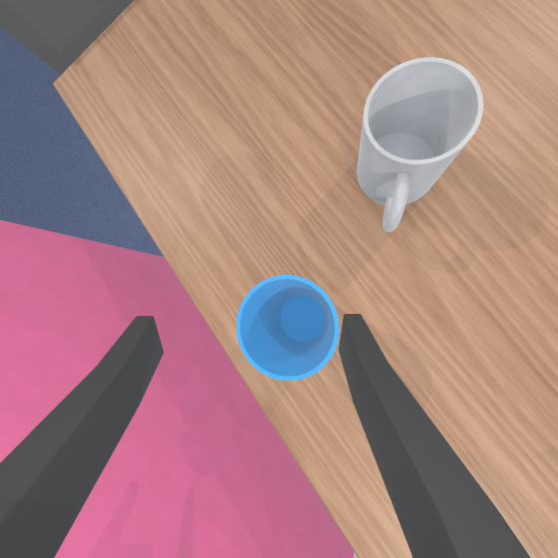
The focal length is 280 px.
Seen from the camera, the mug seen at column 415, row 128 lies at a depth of 26.2 cm.
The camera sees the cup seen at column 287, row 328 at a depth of 28.7 cm.
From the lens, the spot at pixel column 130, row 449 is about 44.0 cm away.
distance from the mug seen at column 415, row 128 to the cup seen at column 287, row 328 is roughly 22.7 cm
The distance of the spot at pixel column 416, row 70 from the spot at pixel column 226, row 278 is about 24.1 cm.
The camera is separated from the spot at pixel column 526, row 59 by 25.9 cm.
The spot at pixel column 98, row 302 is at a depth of 58.4 cm.
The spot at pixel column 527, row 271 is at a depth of 24.8 cm.
